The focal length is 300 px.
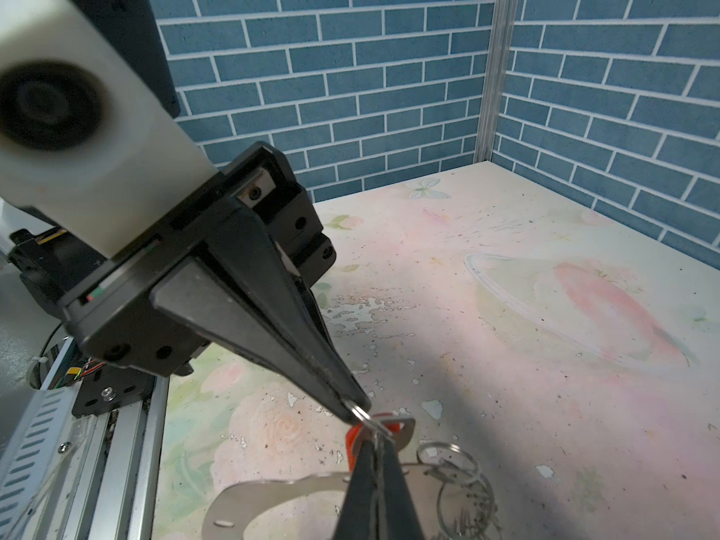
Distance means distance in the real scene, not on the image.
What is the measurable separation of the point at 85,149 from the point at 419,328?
1.129 ft

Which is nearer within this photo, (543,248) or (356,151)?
(543,248)

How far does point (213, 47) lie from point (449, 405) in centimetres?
62.6

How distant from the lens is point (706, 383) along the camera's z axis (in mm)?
285

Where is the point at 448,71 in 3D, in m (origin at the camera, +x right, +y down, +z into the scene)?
(0.200, -0.411, 0.682)

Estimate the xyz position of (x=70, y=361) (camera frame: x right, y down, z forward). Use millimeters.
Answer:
(-351, 104, 379)

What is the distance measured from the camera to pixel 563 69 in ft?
1.881

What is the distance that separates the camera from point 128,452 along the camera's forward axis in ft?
0.958

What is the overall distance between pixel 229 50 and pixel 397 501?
659 millimetres

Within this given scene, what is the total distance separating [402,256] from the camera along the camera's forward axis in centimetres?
48.9

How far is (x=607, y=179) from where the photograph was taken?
545 mm

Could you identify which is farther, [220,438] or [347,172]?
[347,172]

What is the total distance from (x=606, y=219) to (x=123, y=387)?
743mm

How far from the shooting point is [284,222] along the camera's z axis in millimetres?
143

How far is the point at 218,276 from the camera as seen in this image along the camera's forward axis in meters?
0.112

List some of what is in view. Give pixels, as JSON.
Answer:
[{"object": "orange-red key tag", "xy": [351, 442]}]

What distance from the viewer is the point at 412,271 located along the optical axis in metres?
0.460

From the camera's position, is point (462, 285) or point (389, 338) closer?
point (389, 338)
